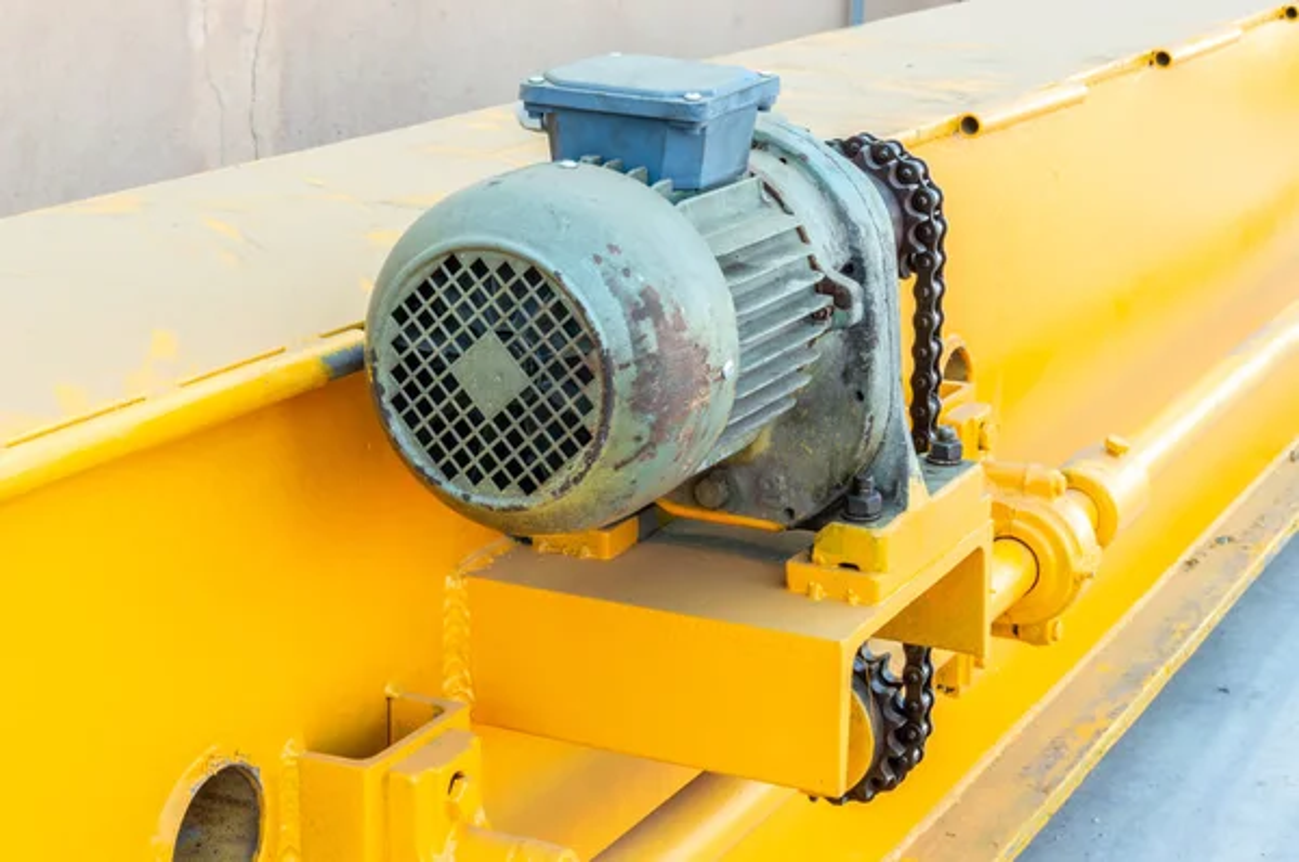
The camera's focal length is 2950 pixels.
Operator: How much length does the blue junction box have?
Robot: around 0.12m
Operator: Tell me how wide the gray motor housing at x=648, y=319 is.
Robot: around 0.22m
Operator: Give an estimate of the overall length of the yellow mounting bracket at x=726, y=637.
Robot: around 0.28m
